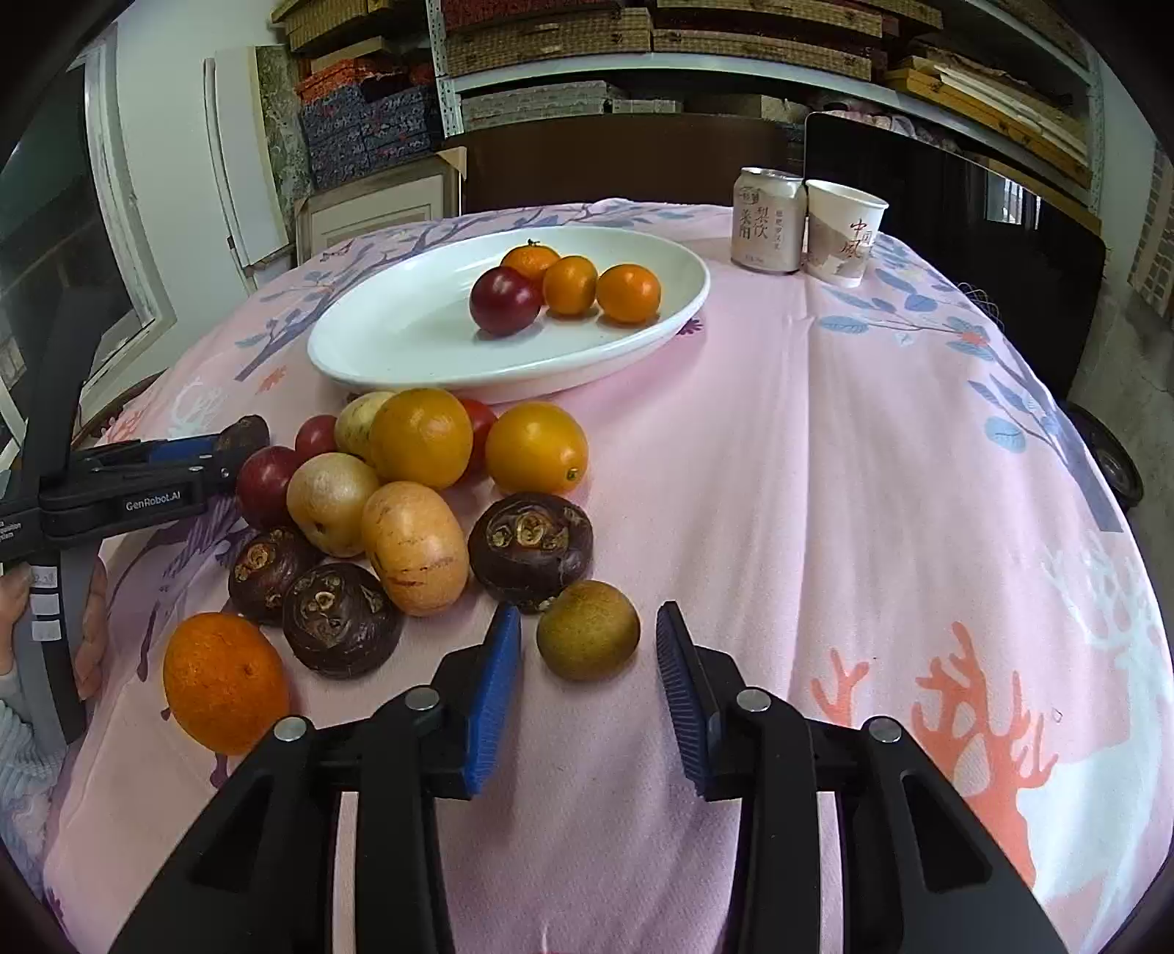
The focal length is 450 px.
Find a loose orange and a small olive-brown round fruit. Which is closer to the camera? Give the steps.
Loose orange: pixel (224, 683), depth ≈ 9.1 cm
Small olive-brown round fruit: pixel (588, 630), depth ≈ 11.8 cm
Depths: 9.1 < 11.8
Closer to the camera: loose orange
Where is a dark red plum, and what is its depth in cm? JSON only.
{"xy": [503, 301], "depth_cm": 23.3}
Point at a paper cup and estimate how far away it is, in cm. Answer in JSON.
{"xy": [844, 232], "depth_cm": 27.4}
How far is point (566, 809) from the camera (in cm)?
10.1
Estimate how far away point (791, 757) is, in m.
0.061
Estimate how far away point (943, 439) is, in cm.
17.1
